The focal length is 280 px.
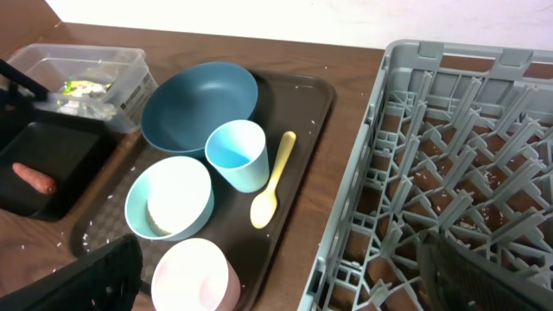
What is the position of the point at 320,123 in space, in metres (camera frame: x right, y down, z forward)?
(0.073, -0.049, 0.443)

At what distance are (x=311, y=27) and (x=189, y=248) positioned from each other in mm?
465

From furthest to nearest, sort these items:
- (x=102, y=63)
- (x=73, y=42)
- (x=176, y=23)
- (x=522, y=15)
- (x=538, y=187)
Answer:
(x=73, y=42)
(x=176, y=23)
(x=102, y=63)
(x=522, y=15)
(x=538, y=187)

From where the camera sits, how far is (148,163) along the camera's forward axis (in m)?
0.467

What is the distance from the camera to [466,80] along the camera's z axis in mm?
390

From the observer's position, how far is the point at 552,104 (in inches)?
14.09

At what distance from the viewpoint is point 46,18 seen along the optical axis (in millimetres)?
842

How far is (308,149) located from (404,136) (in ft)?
0.455

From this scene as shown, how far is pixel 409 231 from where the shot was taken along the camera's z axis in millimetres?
319

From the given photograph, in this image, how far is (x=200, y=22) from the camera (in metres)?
0.655

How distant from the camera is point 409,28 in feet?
1.581

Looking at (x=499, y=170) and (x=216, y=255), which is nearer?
(x=216, y=255)

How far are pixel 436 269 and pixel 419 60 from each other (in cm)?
38.2

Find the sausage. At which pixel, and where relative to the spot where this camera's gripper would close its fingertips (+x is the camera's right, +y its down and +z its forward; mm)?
(32, 176), offset (-407, 3, 374)

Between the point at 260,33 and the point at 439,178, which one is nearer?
the point at 439,178

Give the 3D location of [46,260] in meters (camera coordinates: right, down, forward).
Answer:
(-0.330, 0.154, 0.403)

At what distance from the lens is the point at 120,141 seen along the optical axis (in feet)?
1.688

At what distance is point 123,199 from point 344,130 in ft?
1.187
